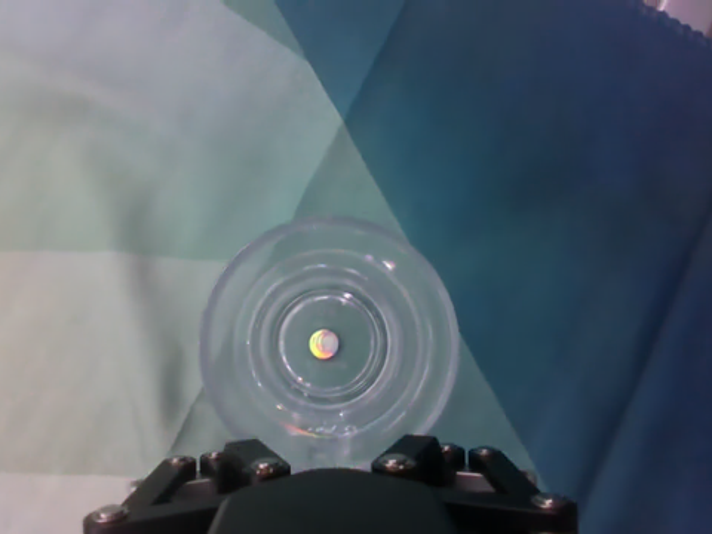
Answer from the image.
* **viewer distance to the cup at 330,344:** 36 cm
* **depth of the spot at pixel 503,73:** 38 cm
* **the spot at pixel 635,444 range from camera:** 36 cm
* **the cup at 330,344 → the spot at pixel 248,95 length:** 15 cm
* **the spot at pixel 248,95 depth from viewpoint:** 37 cm
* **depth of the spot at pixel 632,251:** 37 cm
